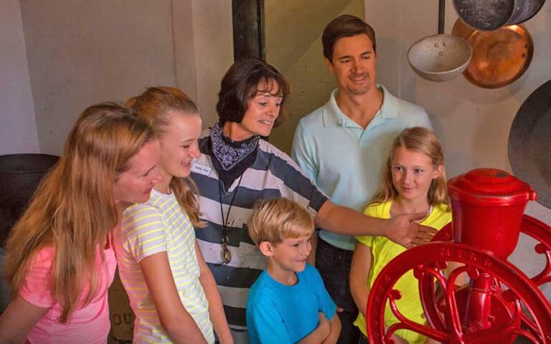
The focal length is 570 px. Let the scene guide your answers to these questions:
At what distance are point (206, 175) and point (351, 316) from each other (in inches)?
31.5

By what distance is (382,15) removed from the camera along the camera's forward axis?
2457 millimetres

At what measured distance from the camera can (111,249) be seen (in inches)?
60.0

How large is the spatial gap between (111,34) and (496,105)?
89.5 inches

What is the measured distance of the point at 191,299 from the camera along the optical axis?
1.61 m

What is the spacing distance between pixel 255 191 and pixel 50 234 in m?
0.69

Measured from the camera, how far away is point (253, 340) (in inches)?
72.0

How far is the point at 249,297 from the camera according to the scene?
180 cm

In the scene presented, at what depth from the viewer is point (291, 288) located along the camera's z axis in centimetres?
180

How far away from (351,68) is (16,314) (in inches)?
52.8

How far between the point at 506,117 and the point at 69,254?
5.64 ft

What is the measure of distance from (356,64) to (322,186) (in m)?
0.47

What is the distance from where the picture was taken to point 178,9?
3148 mm

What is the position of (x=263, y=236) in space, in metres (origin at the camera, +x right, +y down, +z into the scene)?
(-0.04, 0.20, 1.78)

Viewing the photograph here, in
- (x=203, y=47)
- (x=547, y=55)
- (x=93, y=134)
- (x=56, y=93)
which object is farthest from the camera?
(x=56, y=93)

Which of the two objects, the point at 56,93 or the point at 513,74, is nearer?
the point at 513,74

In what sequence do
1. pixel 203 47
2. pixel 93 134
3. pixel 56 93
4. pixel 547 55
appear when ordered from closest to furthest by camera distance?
1. pixel 93 134
2. pixel 547 55
3. pixel 203 47
4. pixel 56 93

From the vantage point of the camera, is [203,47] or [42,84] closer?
[203,47]

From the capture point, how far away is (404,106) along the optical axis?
6.88 ft

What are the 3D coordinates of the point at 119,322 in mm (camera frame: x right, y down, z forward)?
(-761, 736, 2766)

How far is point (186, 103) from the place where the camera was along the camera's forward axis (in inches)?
63.0

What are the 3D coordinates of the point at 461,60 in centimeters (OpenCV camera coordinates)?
(66, -39, 200)

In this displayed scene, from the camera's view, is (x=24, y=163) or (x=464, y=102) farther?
(x=24, y=163)
